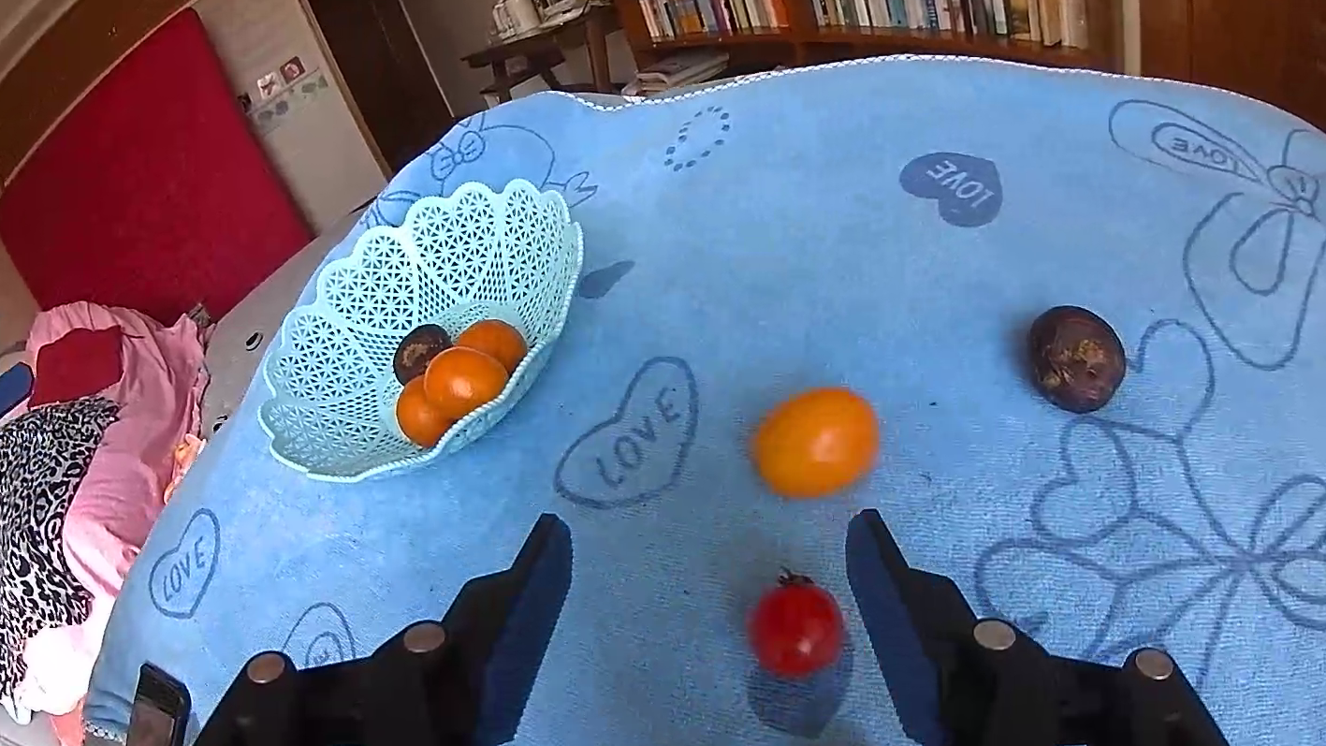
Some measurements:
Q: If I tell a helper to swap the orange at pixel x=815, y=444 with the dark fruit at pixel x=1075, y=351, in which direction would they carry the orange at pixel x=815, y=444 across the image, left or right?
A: Right
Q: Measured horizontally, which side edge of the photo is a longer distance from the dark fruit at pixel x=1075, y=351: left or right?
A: Left
